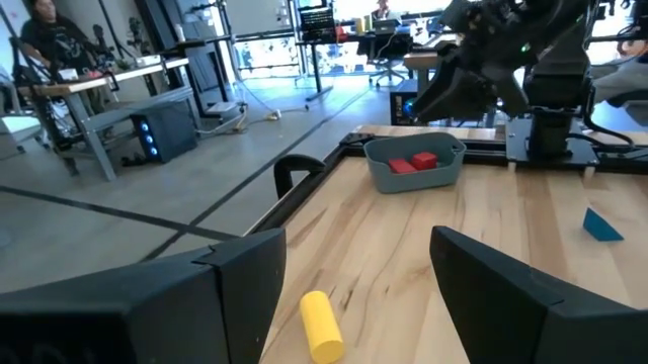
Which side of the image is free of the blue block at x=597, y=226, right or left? left
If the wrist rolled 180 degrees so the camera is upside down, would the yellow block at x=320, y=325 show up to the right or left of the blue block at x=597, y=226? right
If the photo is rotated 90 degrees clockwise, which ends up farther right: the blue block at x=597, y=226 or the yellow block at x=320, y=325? the blue block
